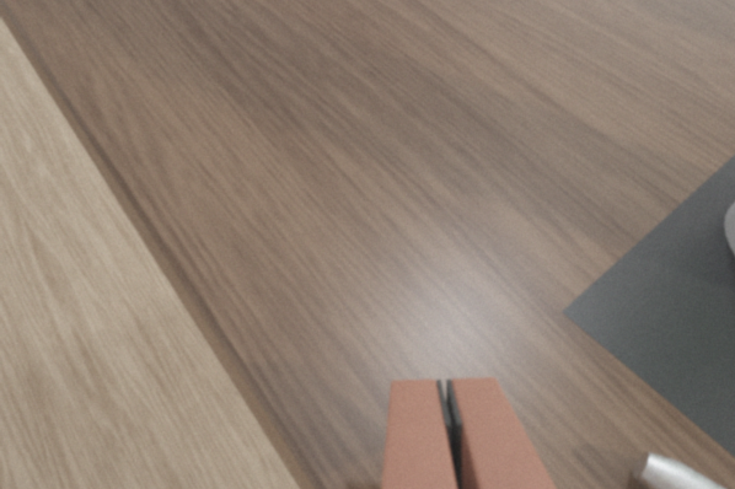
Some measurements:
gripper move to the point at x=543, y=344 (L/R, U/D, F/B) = Right: 3.4 cm, then up: 0.1 cm, then forward: 3.8 cm
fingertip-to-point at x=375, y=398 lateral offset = Left: 1.6 cm
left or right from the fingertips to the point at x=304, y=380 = Left
